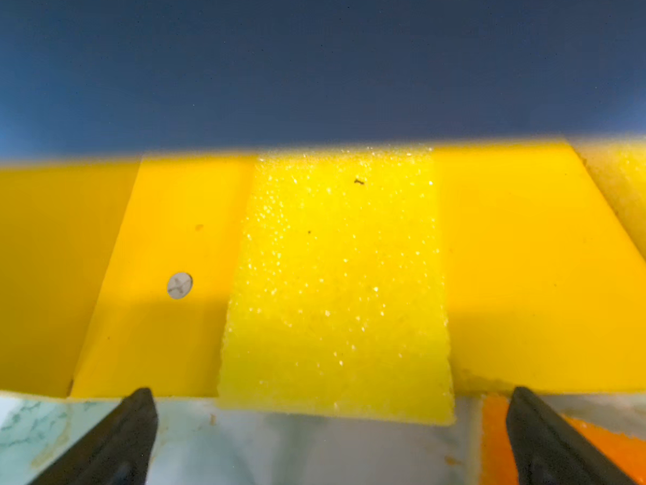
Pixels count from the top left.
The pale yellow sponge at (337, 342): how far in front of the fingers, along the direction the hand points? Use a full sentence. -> The pale yellow sponge at (337, 342) lies ahead of the gripper tips, along the gripper axis, by 0.016 metres.
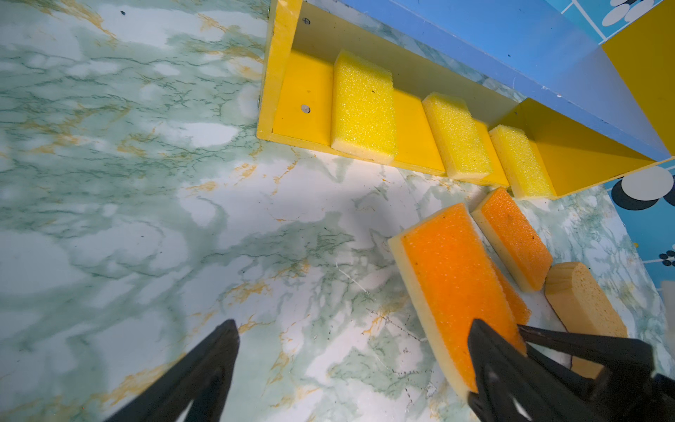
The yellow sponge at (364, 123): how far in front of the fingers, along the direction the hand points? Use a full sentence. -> The yellow sponge at (364, 123) lies ahead of the gripper tips, along the gripper axis, by 0.189 metres.
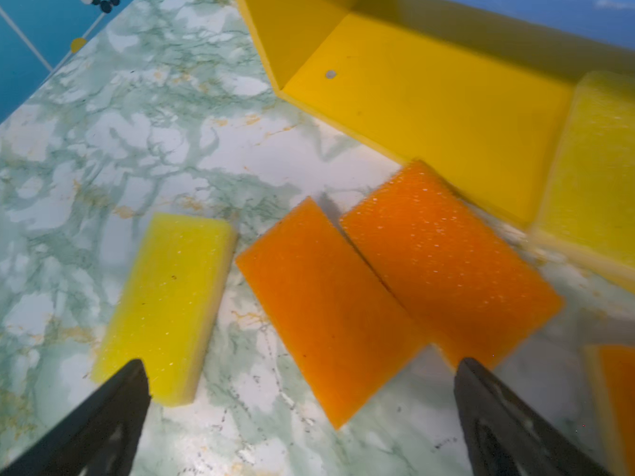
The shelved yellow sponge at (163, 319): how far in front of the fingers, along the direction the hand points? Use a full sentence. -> The shelved yellow sponge at (163, 319) lies ahead of the gripper tips, along the gripper axis, by 0.097 metres.
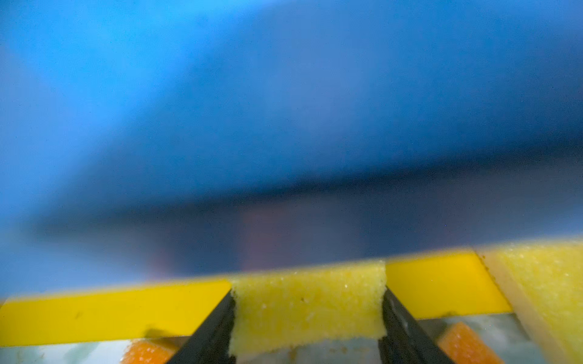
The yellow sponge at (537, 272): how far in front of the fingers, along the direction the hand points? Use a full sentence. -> The yellow sponge at (537, 272) lies ahead of the gripper tips, along the gripper axis, by 0.009 metres.
